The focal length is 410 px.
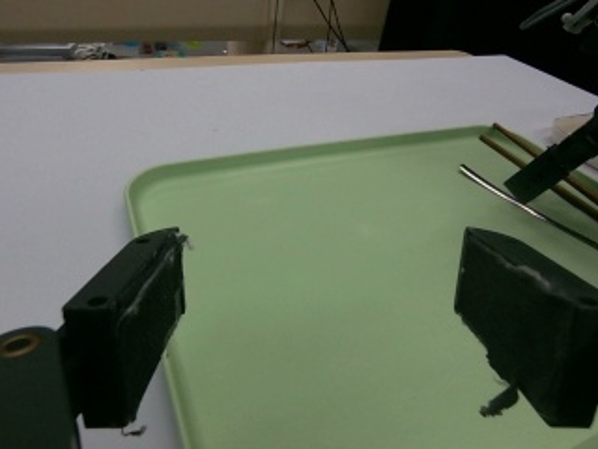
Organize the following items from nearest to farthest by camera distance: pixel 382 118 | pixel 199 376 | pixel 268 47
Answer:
pixel 199 376 < pixel 382 118 < pixel 268 47

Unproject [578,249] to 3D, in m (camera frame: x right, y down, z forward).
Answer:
(0.202, 0.018, 0.296)

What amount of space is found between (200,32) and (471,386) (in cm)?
159.7

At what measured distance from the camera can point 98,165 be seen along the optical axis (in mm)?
305

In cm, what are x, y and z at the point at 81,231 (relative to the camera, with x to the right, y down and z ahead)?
(-13.6, 0.4, 24.9)

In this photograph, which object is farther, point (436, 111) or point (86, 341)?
point (436, 111)

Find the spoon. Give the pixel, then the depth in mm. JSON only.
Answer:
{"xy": [546, 219], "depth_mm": 319}

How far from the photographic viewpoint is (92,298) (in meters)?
0.067

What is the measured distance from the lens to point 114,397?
0.068 m

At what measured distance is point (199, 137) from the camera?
357 mm

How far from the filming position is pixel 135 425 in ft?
0.543

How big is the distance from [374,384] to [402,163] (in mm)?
217

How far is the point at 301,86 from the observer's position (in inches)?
18.62

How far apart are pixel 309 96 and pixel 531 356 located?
1.366ft

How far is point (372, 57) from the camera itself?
0.681 metres

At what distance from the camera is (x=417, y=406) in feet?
0.618

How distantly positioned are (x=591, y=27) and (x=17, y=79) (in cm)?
49.9

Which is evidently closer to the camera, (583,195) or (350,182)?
(350,182)
